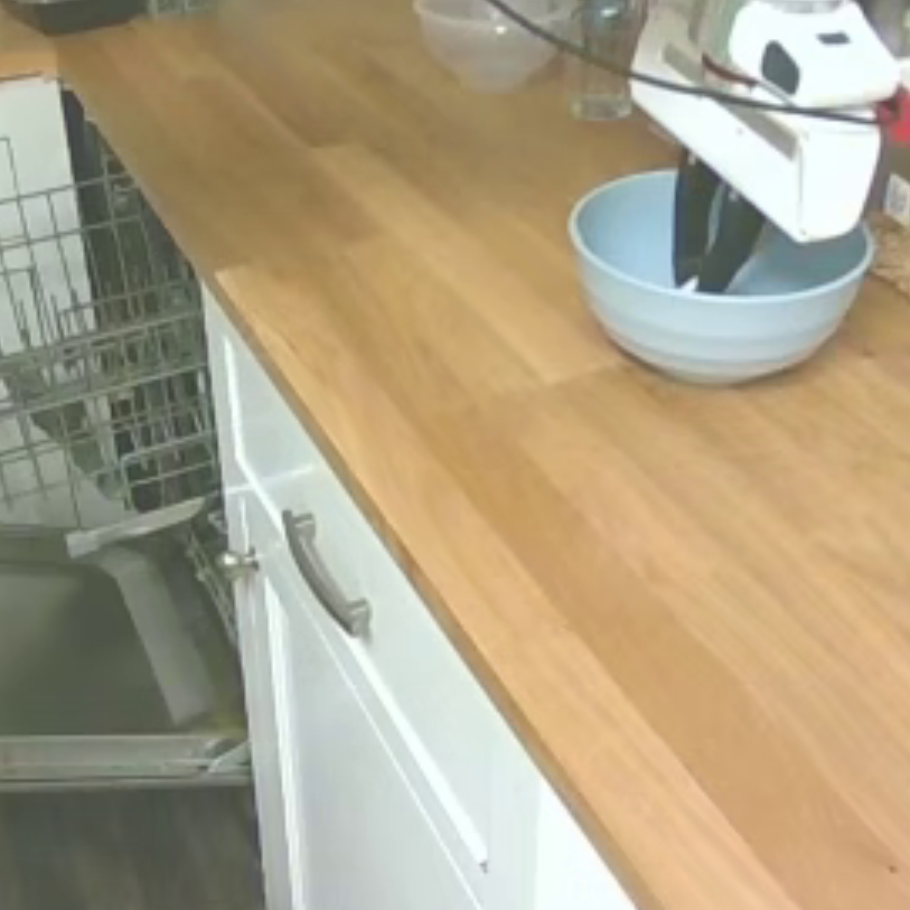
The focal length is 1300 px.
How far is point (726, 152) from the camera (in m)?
0.783
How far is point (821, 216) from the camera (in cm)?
72.2
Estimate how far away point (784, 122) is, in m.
0.731
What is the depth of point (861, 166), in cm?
71.7
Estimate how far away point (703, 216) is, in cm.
84.8
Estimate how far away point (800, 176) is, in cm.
72.3
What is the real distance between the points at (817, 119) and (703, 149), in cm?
11.2
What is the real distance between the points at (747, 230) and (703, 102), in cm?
8.3
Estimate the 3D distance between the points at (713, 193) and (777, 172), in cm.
9.9
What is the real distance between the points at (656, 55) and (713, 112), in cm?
7.0
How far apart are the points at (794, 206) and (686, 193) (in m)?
0.117
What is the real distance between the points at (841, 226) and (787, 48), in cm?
10.6
